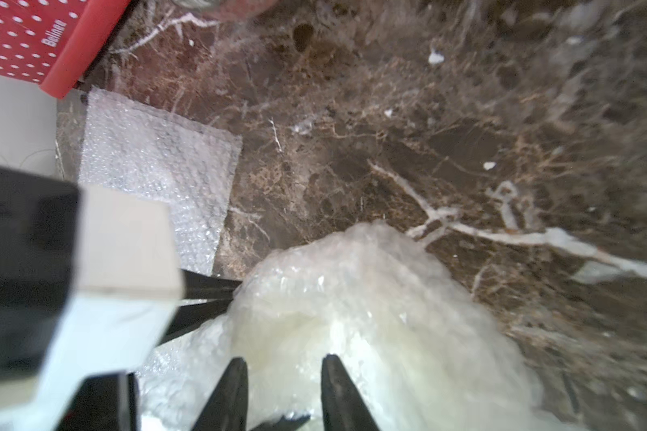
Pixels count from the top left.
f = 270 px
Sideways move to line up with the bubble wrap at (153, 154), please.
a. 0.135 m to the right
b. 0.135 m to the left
b
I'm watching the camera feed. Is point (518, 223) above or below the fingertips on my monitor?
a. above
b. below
a
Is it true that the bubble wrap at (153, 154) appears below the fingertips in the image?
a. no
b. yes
a
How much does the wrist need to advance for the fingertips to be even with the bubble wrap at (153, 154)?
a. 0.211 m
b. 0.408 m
a
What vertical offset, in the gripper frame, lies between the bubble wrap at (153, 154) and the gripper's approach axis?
0.015 m up
